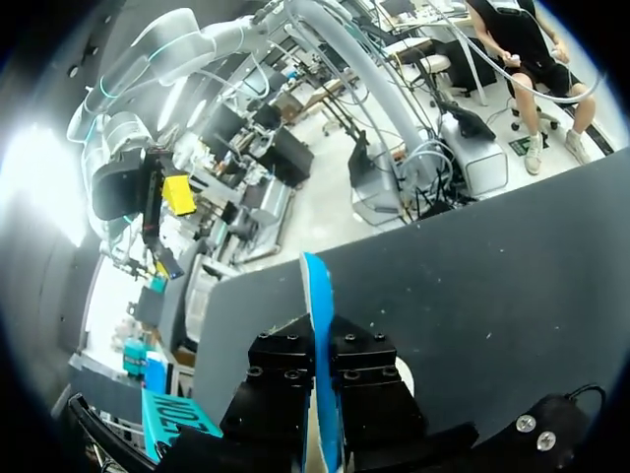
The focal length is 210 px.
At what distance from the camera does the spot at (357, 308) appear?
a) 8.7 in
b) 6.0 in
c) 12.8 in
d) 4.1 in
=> a
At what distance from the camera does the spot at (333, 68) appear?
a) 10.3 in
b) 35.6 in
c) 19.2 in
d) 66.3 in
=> c
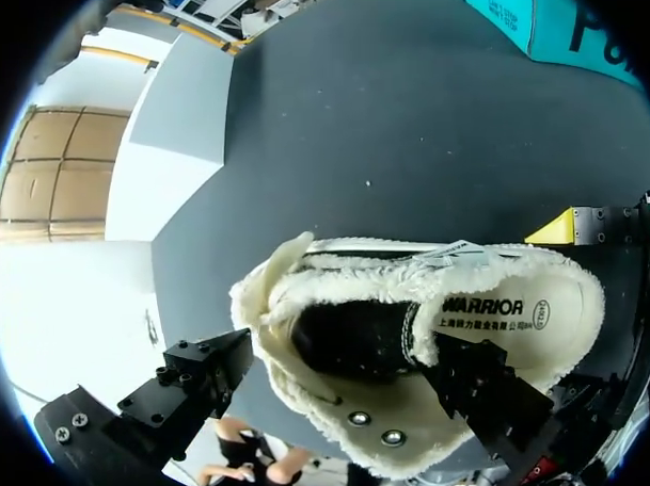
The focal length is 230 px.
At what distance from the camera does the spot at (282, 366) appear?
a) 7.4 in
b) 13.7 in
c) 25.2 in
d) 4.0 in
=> d
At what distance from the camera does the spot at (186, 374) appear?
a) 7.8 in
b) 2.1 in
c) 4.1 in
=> b
